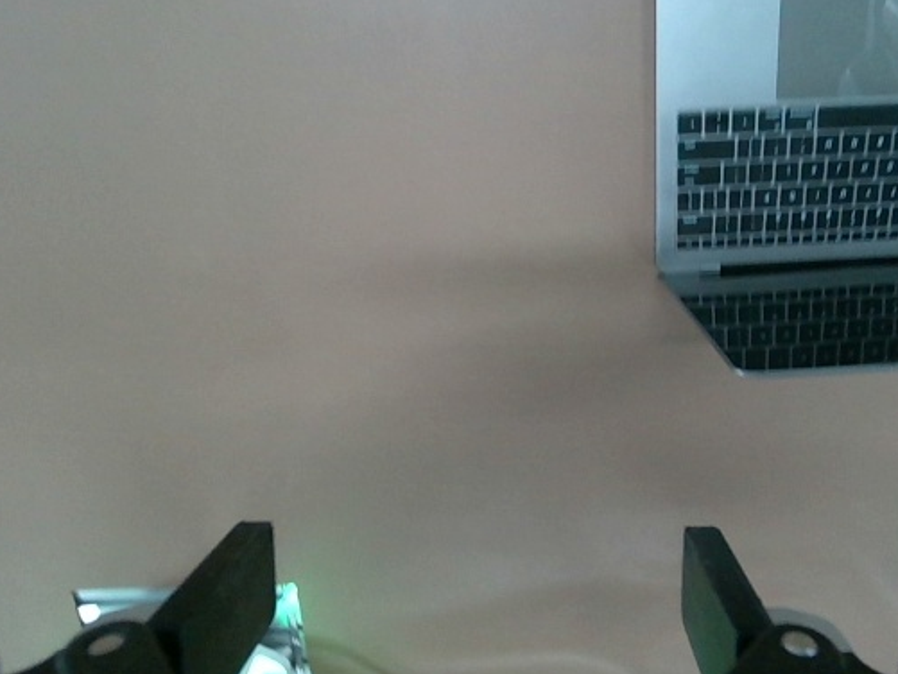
1. right or left: gripper position relative to the black keyboard near (809, 174) in the photo?
Left.
2. fingertips to the left of the laptop? True or false?
True.
3. Should the gripper be moved down or up in the picture so that it moves away from the black keyboard near (809, 174)?
Down.
